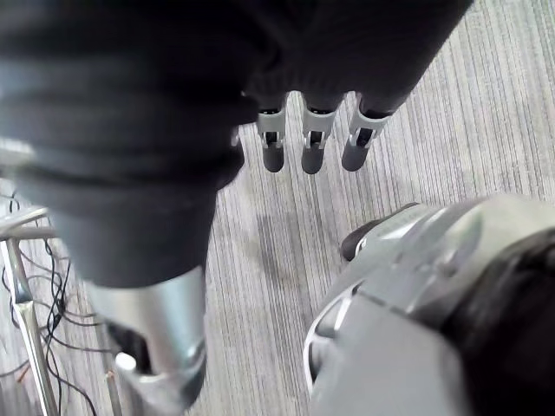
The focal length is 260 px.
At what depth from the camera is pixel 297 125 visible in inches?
22.99

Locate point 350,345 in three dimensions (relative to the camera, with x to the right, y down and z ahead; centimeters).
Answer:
(3.9, 6.2, 12.6)

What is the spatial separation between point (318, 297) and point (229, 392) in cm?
34.3

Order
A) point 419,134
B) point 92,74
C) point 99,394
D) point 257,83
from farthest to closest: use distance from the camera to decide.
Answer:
point 99,394 > point 419,134 > point 257,83 > point 92,74

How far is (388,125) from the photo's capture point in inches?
20.91

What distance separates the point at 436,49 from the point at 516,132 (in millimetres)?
574

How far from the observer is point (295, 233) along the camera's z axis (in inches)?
23.41

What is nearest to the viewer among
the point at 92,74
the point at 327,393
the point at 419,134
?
the point at 92,74

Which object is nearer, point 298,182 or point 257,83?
point 257,83

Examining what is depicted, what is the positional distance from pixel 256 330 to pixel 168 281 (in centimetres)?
62.3

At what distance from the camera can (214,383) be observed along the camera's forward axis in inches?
26.38

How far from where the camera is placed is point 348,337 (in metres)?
0.131

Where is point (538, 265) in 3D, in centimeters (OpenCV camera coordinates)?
(9.7, 1.7, 9.3)

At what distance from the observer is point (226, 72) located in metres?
0.050

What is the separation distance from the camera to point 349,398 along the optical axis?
0.349 ft

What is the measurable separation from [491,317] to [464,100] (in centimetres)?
55.7

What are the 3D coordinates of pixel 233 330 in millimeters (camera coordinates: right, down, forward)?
(-91, 282, 652)

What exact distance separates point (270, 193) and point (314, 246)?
0.513ft

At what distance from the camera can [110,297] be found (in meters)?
0.067

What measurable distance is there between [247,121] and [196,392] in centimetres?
9.3

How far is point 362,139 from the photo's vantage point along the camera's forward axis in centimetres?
17.3

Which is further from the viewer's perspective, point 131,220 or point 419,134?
point 419,134

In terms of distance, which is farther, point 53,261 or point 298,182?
point 53,261
